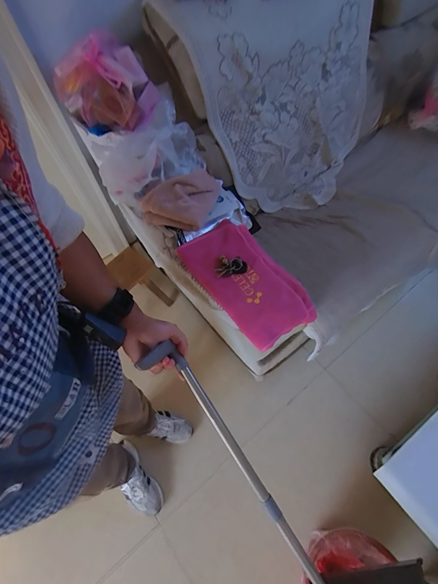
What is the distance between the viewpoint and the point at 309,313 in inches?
28.45

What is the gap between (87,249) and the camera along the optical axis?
435 mm

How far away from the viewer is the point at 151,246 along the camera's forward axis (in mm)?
922

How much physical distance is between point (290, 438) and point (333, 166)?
1.019m

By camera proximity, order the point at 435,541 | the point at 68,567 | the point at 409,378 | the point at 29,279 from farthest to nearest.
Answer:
1. the point at 409,378
2. the point at 68,567
3. the point at 435,541
4. the point at 29,279

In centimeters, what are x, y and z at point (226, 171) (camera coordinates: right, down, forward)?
(2.2, -36.1, 89.6)

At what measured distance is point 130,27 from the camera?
0.778m

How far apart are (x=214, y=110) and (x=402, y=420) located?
47.04 inches

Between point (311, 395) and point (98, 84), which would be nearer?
point (98, 84)

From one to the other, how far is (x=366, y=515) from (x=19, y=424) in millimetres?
1078

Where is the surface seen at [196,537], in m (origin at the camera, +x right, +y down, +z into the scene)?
(-0.076, 0.814, 0.991)

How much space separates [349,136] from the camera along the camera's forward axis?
42.05 inches

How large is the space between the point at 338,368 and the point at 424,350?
13.88 inches

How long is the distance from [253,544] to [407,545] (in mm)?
459

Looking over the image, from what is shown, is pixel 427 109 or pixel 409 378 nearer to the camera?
pixel 427 109

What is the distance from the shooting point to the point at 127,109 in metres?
0.713

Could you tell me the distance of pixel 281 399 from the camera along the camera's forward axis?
3.756 feet

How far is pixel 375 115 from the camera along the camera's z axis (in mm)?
1097

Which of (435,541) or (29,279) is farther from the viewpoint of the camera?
(435,541)

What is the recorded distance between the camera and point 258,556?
963mm

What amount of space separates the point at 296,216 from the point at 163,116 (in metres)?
0.548

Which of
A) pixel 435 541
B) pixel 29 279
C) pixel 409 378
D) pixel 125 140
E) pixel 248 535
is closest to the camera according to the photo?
pixel 29 279

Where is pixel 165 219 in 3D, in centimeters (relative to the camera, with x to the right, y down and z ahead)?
(-13.9, -19.1, 78.3)
